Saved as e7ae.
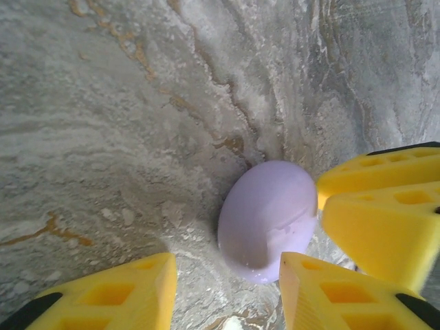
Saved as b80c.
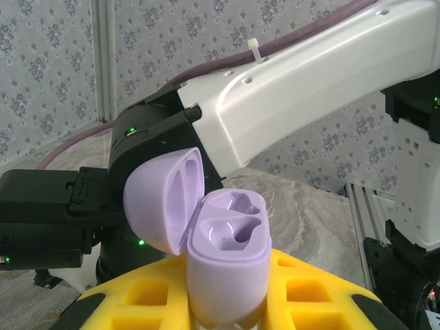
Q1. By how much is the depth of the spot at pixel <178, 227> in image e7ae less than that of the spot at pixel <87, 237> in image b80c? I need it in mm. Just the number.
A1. 102

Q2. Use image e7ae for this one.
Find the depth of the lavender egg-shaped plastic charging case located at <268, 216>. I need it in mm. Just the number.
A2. 93

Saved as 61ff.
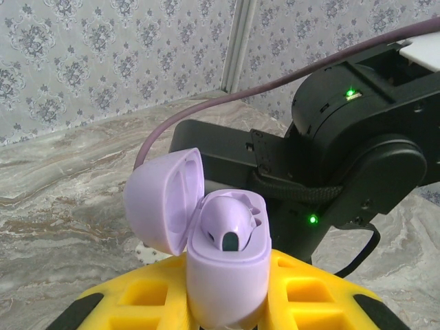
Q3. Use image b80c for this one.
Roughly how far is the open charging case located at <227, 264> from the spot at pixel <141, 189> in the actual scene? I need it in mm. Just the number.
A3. 25

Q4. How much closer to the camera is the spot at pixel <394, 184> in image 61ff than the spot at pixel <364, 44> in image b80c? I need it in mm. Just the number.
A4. 37

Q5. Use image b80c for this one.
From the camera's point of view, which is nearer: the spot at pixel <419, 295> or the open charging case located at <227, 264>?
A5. open charging case located at <227, 264>

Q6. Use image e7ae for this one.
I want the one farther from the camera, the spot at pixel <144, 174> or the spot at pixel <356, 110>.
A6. spot at pixel <356, 110>

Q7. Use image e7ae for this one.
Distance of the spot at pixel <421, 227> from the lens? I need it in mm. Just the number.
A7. 80

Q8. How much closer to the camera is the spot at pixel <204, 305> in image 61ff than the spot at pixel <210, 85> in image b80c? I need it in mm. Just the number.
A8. 113

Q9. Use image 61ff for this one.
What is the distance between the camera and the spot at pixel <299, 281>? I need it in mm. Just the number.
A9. 67

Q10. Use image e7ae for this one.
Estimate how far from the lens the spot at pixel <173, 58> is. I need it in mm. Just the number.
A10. 78

